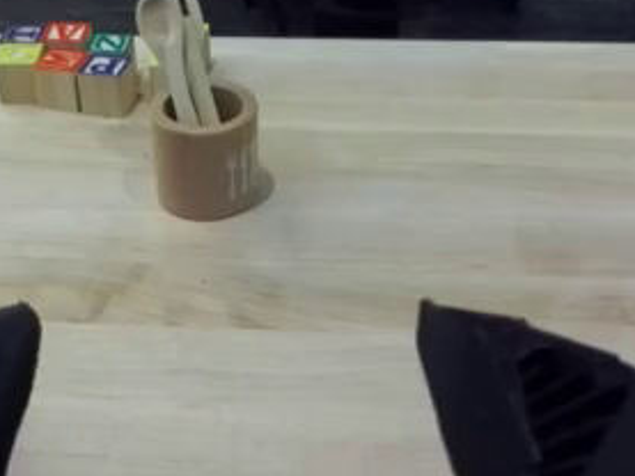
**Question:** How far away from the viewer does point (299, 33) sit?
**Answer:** That's 263.9 centimetres.

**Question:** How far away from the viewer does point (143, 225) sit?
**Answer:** That's 45.5 centimetres.

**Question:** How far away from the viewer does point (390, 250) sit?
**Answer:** That's 45.1 centimetres.

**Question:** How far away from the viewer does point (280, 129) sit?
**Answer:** That's 53.9 centimetres.

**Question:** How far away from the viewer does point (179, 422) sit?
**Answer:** That's 35.2 centimetres.

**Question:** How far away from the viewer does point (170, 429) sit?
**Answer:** That's 34.8 centimetres.

